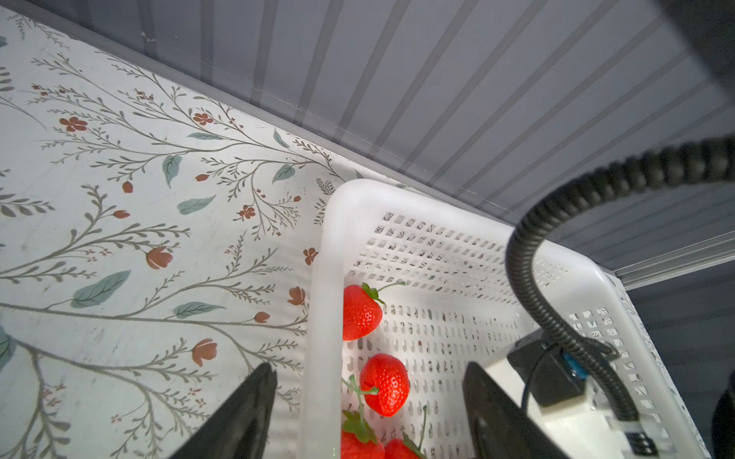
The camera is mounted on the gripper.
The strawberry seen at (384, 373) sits one hundred ten millimetres from the gripper's fingertips.
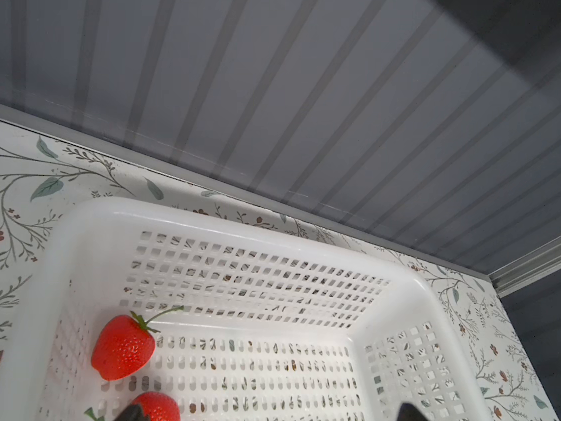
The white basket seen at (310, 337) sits two hundred eighty-three millimetres from the gripper's fingertips.
